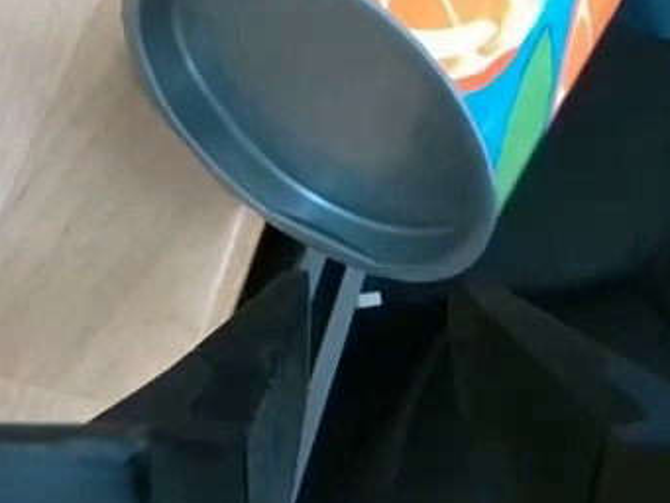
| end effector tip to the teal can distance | 2.2 inches |
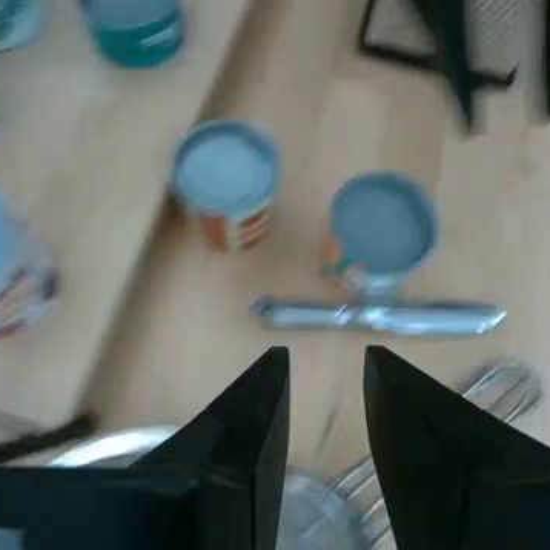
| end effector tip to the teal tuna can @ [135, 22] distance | 11.1 inches |
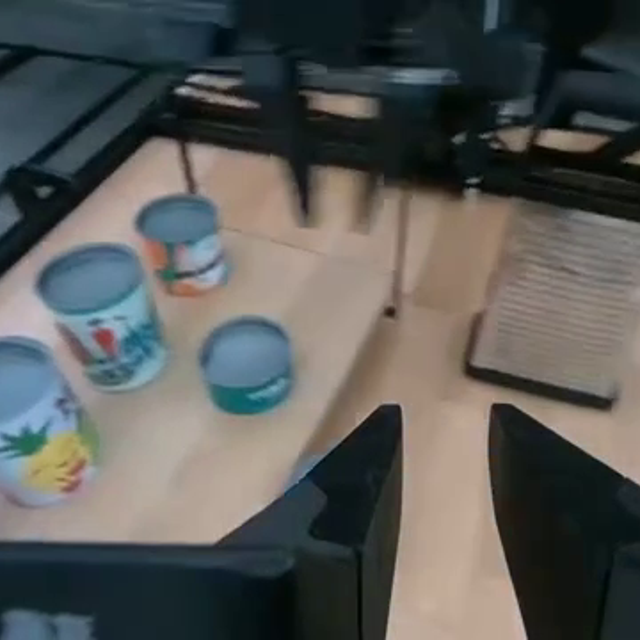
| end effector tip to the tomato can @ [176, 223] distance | 15.4 inches |
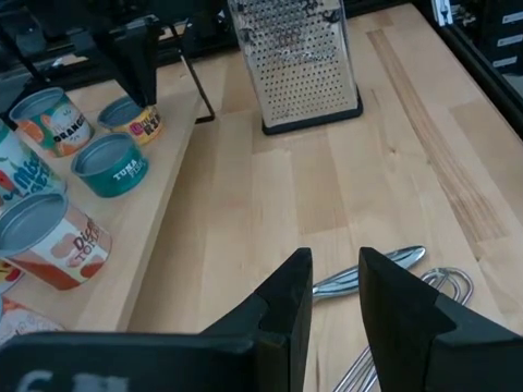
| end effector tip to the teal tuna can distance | 12.6 inches |
